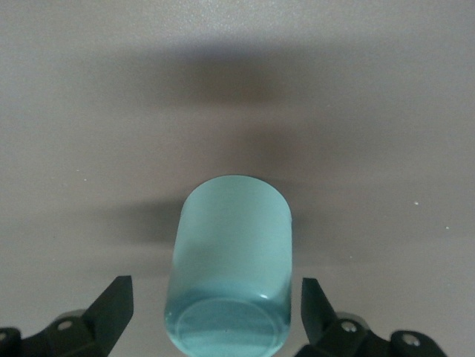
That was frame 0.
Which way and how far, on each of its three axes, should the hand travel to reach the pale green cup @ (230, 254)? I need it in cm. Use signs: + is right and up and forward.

[0.7, 3.1, -3.3]

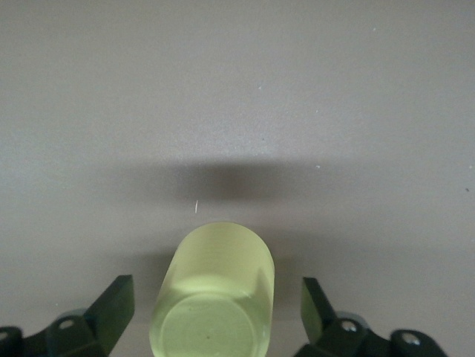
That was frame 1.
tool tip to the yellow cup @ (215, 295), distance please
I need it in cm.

3.7

